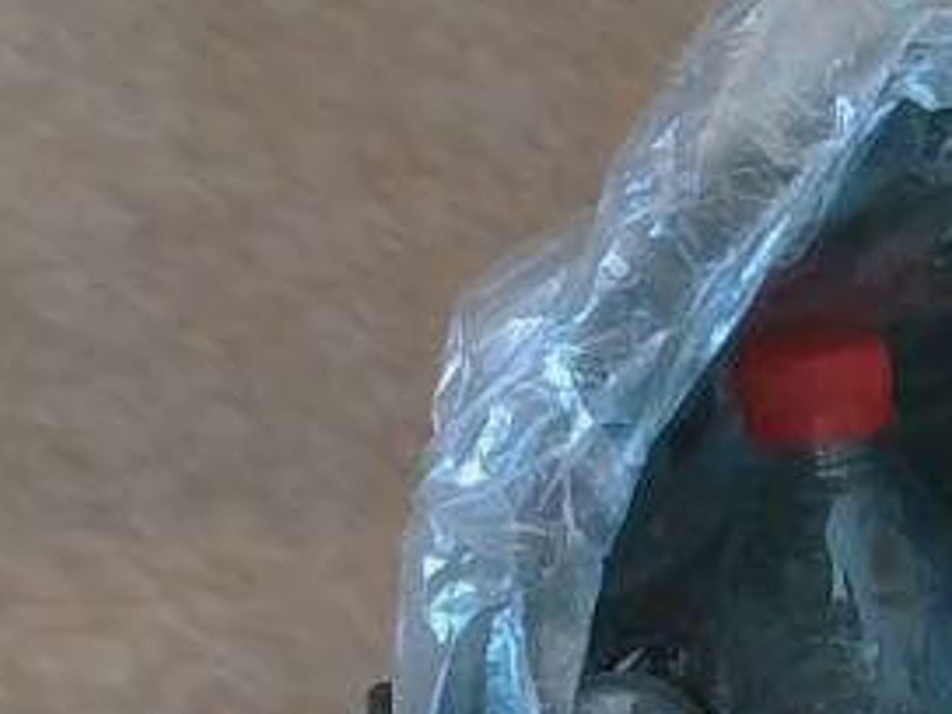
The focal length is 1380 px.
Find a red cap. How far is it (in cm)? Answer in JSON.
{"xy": [813, 386], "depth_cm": 20.8}
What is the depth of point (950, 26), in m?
0.163
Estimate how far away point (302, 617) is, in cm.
45.7
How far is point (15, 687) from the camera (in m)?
0.429
